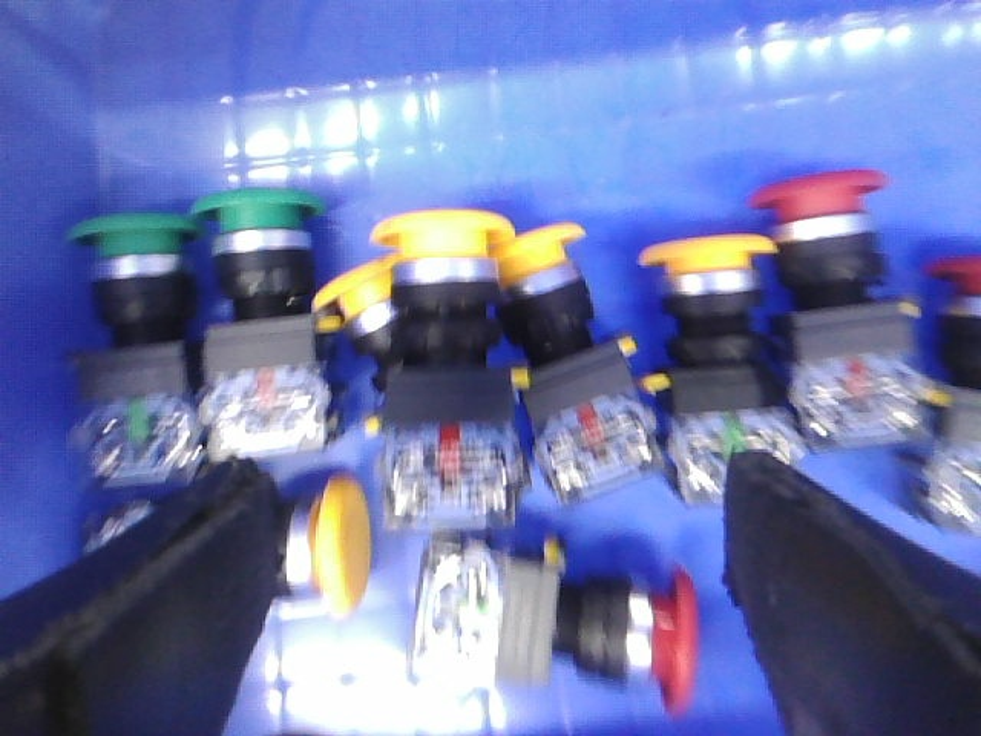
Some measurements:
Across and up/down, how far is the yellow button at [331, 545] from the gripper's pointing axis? left 42 millimetres; down 54 millimetres
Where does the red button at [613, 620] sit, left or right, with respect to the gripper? right
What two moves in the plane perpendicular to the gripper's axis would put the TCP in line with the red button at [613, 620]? right 35 millimetres; down 75 millimetres
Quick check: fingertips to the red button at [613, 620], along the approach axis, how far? roughly 71 millimetres
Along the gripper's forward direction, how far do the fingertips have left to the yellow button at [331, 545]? roughly 77 millimetres
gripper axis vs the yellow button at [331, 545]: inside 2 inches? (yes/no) no
